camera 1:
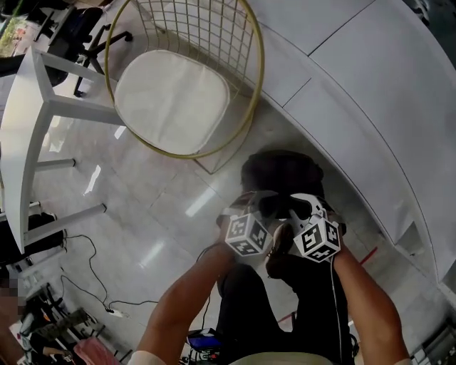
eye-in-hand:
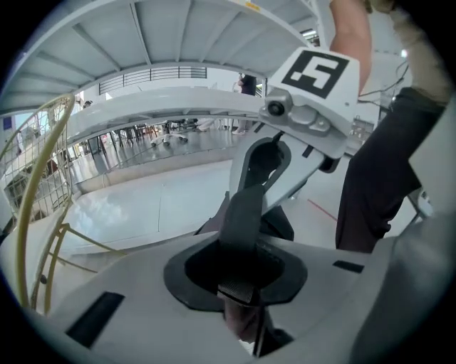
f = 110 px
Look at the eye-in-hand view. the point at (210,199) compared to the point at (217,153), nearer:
The point at (210,199).
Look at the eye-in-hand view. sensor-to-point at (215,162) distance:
40.0 in.
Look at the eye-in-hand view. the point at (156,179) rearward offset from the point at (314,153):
25.2 in.
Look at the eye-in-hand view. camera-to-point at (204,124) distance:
112.3 in.
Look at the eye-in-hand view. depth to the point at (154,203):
20.2 in.
